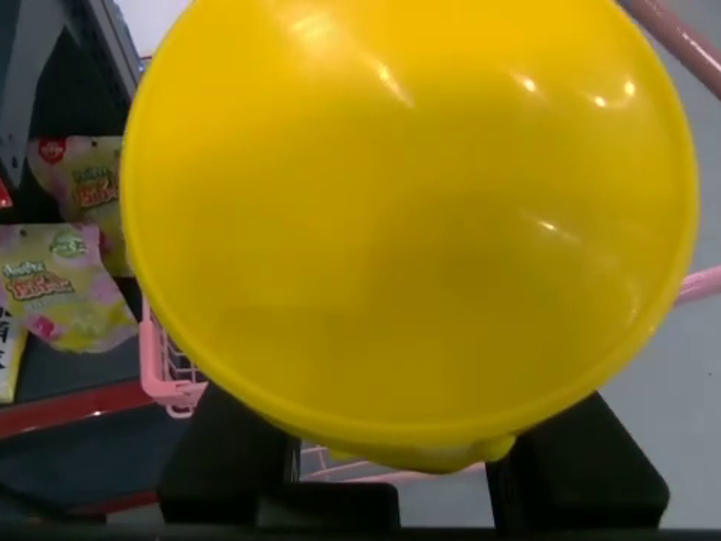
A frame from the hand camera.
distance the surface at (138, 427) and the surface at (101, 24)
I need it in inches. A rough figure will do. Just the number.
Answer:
30
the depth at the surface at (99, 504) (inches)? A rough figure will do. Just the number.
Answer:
37
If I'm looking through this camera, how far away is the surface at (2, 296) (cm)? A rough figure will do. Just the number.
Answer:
59
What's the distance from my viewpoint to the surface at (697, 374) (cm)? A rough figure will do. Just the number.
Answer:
125
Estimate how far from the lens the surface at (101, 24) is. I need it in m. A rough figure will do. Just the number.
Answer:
0.54
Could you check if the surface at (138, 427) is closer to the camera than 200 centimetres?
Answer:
Yes.
